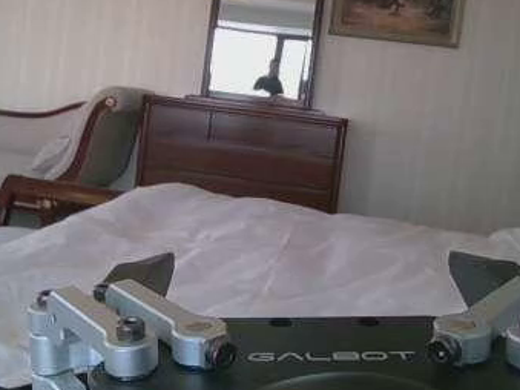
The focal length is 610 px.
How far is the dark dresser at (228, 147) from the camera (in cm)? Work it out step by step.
True size ≈ 112.4 cm
Endpoints: (140, 135), (340, 164)
Size in the image = √((340 - 140)² + (164 - 135)²) = 202 px
Distance from the camera = focal length · true size / size in the image = 610 · 112.4 / 202 = 339.4 cm
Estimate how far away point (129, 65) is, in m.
3.834
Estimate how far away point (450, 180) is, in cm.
367.1
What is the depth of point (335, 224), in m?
1.572
